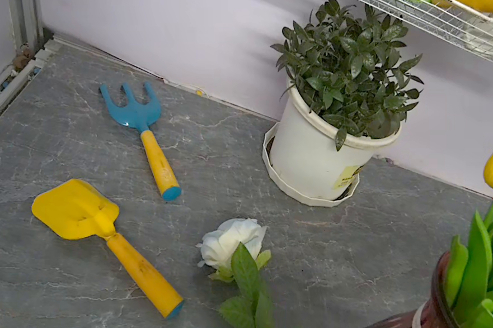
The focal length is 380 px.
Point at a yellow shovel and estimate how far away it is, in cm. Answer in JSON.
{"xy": [79, 214], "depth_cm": 40.6}
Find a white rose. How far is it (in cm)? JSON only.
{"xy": [240, 231], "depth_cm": 42.0}
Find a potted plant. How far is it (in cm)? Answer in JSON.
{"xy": [352, 98], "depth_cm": 47.5}
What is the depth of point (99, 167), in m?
0.480
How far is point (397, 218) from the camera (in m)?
0.618
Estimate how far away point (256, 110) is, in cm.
67.5
